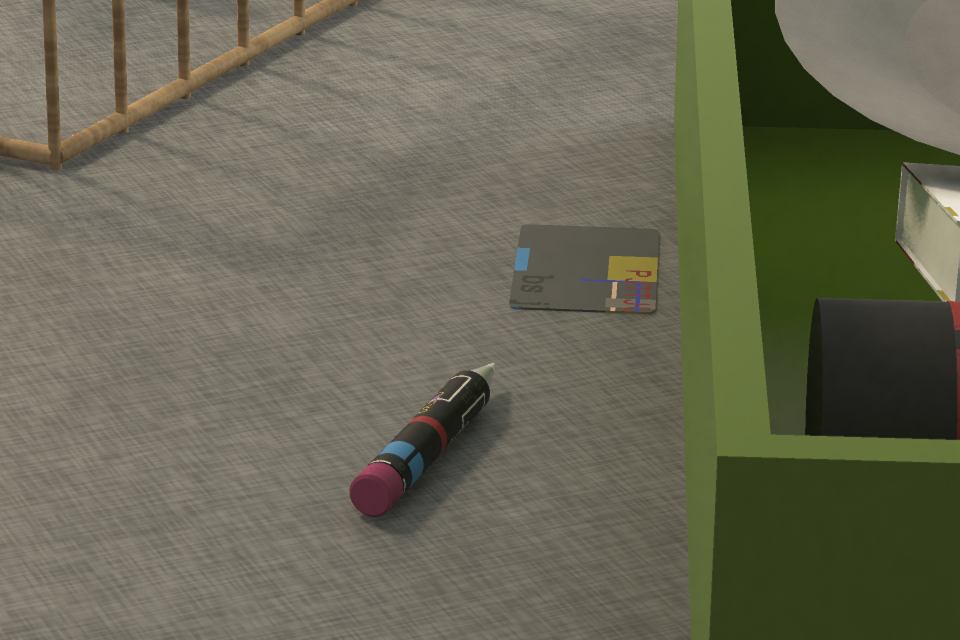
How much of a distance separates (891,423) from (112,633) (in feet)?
0.79

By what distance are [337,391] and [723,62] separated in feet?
0.58

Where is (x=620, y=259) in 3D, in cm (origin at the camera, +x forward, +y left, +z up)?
(123.9, -5.4, 2.3)

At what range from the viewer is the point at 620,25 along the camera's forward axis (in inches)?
59.76

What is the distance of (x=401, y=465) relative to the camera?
103.7cm

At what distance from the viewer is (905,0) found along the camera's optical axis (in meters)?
1.18

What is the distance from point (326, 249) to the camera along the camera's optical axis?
4.092 ft

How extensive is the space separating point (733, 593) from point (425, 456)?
10.20 inches

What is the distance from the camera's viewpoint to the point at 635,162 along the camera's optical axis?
4.406 feet

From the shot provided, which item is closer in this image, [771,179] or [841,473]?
[841,473]

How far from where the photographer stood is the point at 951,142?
108.3 centimetres

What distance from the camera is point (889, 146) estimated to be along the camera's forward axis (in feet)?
4.45

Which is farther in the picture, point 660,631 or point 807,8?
point 807,8

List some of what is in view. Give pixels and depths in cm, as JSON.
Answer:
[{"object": "marker", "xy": [421, 441], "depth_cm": 105.4}]

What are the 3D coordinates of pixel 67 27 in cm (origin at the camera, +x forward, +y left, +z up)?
(150.5, 19.1, 13.6)

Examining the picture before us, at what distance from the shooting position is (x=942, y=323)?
982 mm

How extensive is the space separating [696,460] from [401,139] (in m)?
0.44

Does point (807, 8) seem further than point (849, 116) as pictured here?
No
